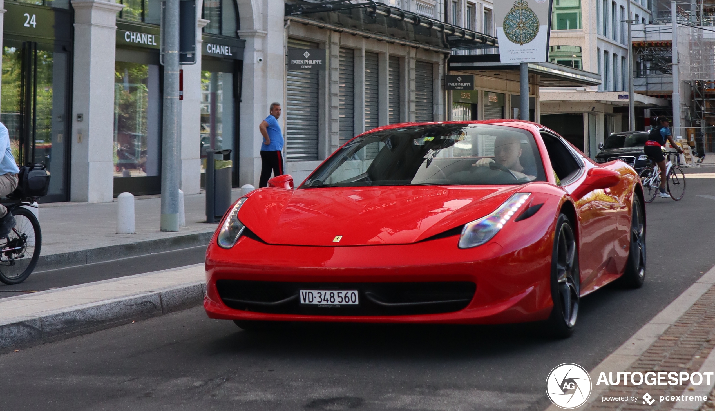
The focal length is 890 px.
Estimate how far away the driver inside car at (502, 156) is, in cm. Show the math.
Edges: (476, 161), (536, 177)
Actual span ≈ 38.1 cm
Apparent span = √((536 − 476)² + (177 − 161)²) = 62 px
Distance = focal length × actual span ÷ apparent span = 890 × 38.1 ÷ 62 = 546.9 cm
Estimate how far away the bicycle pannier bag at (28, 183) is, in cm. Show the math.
Edges: (7, 195), (46, 195)
Actual span ≈ 33.7 cm
Apparent span = 46 − 7 = 39 px
Distance = focal length × actual span ÷ apparent span = 890 × 33.7 ÷ 39 = 769.1 cm
